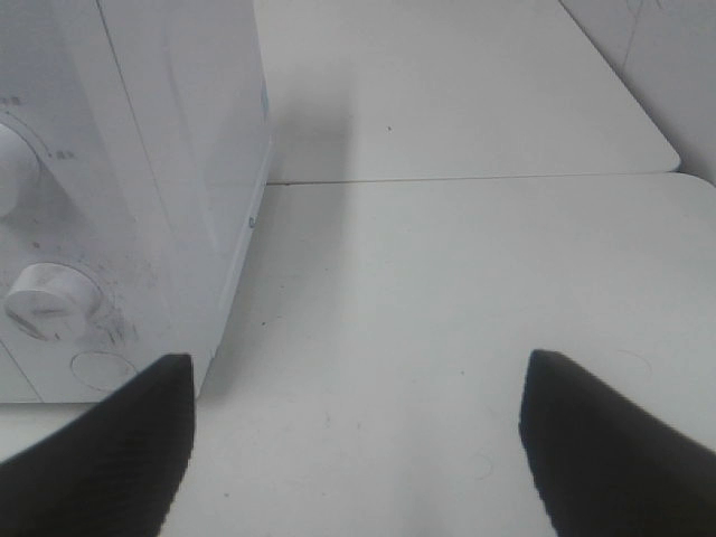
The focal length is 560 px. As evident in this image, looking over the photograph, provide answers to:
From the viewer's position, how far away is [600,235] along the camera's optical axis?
0.461 m

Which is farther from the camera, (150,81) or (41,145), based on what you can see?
(150,81)

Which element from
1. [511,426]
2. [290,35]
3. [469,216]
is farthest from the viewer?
[290,35]

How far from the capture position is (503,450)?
31.6cm

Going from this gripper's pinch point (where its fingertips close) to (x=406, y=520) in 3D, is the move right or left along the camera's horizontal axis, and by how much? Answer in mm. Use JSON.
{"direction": "right", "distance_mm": 25}

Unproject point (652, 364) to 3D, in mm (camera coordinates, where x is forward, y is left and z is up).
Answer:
(360, -188, -74)

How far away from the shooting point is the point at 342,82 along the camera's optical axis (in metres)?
0.705

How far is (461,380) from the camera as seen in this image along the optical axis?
1.157 ft

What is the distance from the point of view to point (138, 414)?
91 mm

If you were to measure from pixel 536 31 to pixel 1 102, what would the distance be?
77.1 centimetres

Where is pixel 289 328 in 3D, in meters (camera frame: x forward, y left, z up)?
(0.392, 0.048, -0.057)

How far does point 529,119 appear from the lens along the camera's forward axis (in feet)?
2.015

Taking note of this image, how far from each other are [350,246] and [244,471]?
0.201m

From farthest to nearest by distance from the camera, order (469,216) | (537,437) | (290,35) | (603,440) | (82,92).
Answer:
(290,35)
(469,216)
(82,92)
(537,437)
(603,440)

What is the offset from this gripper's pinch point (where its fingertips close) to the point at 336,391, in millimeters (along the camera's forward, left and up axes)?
(229, 14, -58)

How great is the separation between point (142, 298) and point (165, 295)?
0.40 inches

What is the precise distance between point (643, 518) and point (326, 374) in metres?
0.292

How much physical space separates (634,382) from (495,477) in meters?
0.115

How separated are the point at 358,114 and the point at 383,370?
0.361m

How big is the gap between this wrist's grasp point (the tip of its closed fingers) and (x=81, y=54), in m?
0.162

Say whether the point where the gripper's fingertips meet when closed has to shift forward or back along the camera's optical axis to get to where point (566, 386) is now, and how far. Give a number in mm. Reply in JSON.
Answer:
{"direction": "back", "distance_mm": 21}

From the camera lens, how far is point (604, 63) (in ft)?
2.382

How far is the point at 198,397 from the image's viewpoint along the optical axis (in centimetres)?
34.9

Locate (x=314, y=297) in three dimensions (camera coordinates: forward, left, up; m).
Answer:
(0.414, 0.032, -0.037)

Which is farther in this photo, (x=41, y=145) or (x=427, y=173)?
(x=427, y=173)

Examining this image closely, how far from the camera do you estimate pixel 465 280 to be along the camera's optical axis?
42.4cm

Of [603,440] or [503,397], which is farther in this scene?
[503,397]
